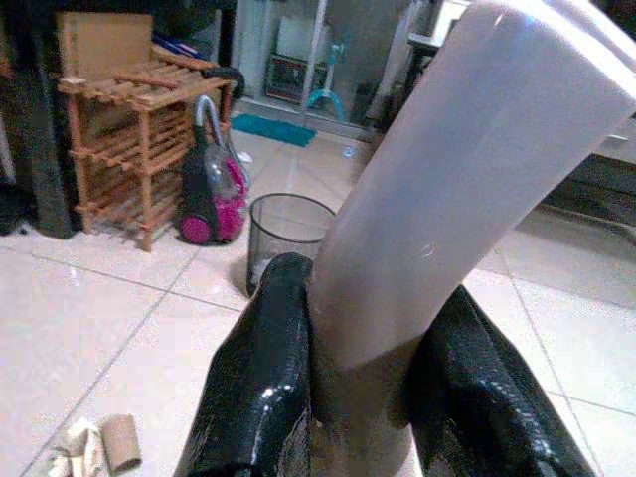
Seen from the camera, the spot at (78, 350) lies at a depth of 0.842m.
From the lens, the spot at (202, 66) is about 1.305m away.
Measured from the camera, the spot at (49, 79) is 0.928m away.
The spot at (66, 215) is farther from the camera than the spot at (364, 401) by 1.016m.
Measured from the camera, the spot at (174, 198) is 1.273m away.
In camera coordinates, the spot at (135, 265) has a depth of 1.080m.
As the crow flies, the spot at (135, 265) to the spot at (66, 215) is 0.234m.
